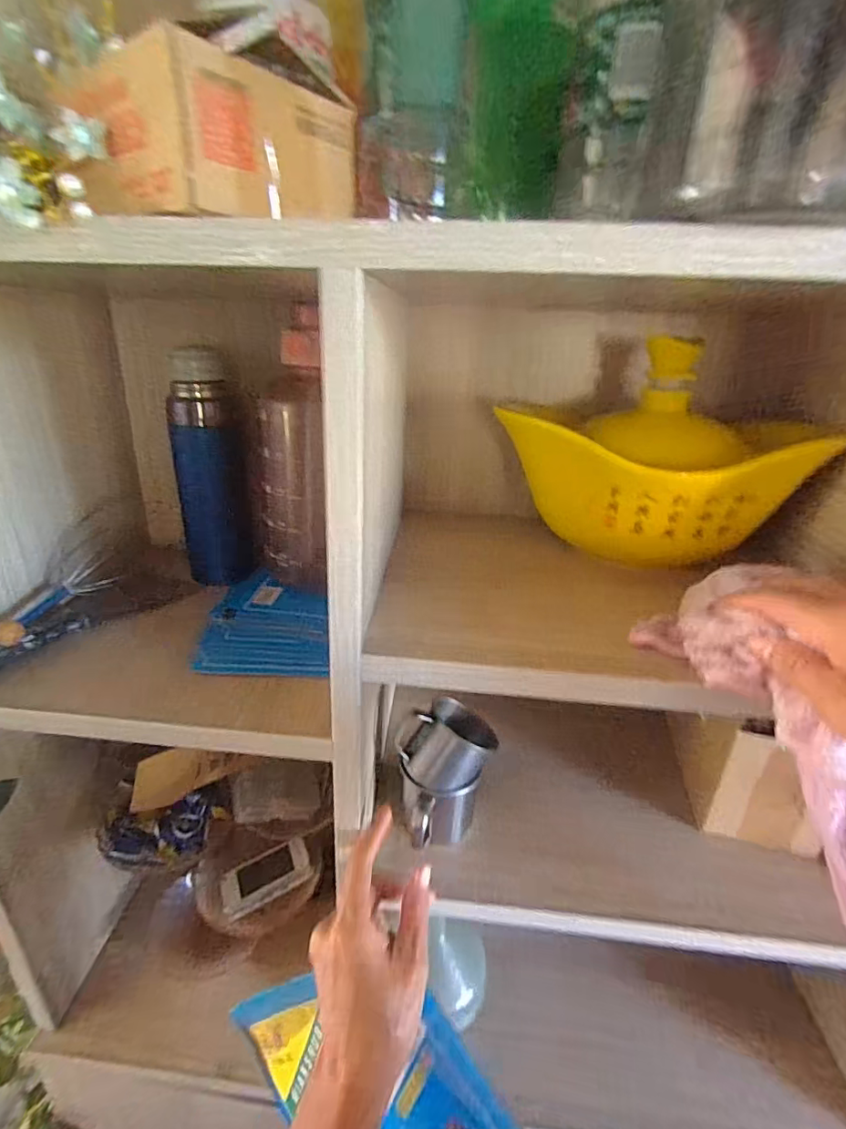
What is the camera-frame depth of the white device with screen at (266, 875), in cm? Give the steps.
Edges: (220, 902), (310, 856)
Real span across the view ≈ 11.1 cm
Span in pixels = √((310 - 220)² + (902 - 856)²) = 101 px
Focal length ≈ 520 px
Distance from the camera = focal length · real span / span in pixels = 520 · 11.1 / 101 = 57.1 cm
